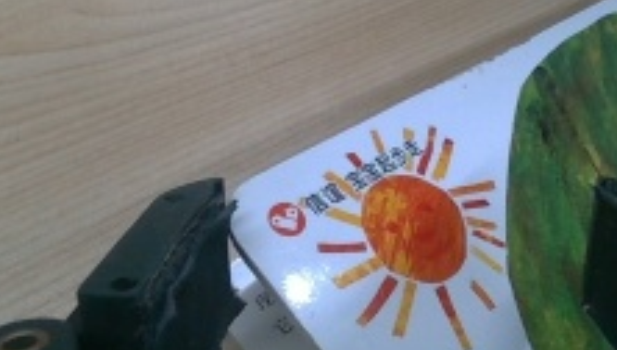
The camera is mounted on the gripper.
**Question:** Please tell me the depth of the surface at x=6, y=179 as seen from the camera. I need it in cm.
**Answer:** 15.1 cm

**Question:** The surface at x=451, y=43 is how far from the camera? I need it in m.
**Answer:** 0.194 m

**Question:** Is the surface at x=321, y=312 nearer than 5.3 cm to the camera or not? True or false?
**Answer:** False

